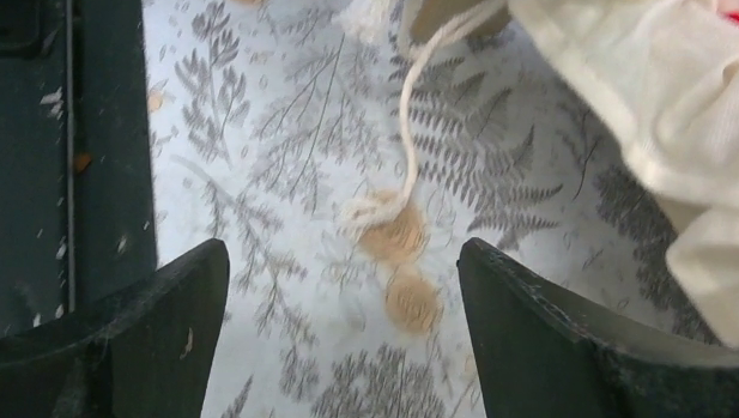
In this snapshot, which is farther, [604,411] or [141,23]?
[141,23]

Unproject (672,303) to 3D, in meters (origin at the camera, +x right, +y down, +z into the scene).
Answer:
(0.174, 0.054, 0.306)

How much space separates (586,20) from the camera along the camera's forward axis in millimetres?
194

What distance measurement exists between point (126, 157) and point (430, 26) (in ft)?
0.648

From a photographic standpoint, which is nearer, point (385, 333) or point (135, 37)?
point (385, 333)

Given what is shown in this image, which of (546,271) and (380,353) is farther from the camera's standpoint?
(546,271)

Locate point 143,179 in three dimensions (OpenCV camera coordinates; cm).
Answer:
(-11.0, -1.5, 24.6)

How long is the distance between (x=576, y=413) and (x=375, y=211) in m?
0.200

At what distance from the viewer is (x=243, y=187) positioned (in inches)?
10.04

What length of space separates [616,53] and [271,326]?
0.176 metres

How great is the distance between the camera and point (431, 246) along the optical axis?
0.897 ft

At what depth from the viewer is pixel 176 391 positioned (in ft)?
0.343

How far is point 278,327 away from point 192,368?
11.9 cm

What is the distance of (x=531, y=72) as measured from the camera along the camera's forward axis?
0.357 meters

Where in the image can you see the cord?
(406, 115)

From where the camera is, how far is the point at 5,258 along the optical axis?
20.7 cm

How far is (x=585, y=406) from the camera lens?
0.073 m

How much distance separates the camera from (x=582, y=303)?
9.7 centimetres
